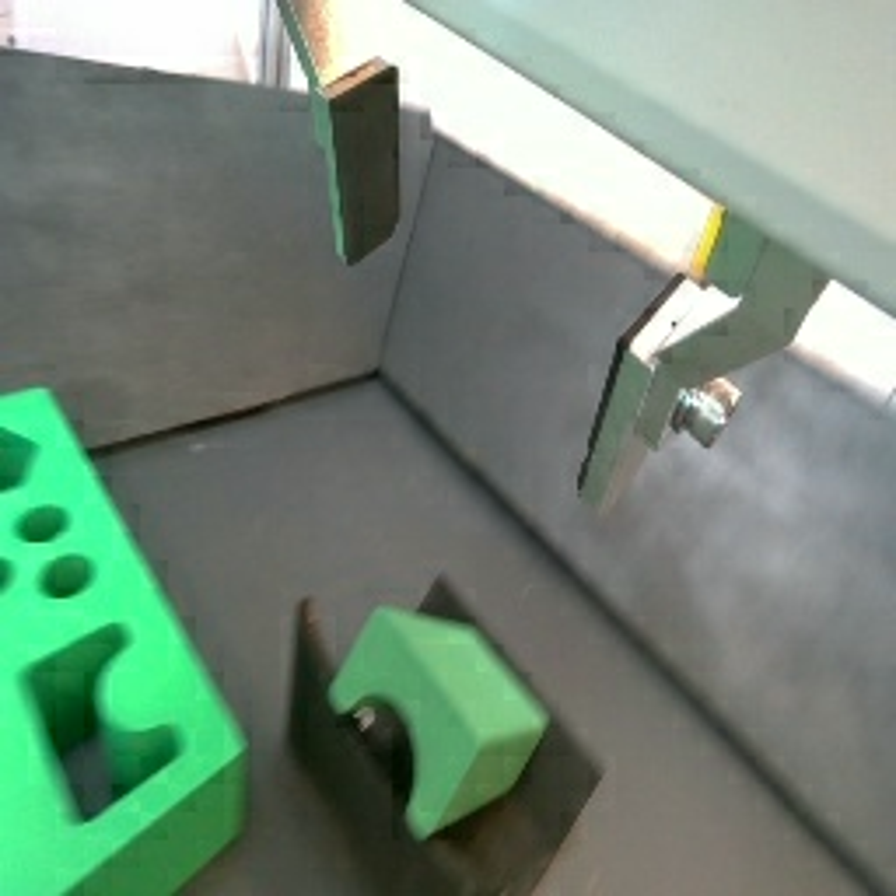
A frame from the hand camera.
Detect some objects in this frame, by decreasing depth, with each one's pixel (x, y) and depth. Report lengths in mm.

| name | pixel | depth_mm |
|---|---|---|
| black block holder | [362, 764] | 226 |
| green block with holes | [124, 764] | 224 |
| green block with holes | [474, 729] | 197 |

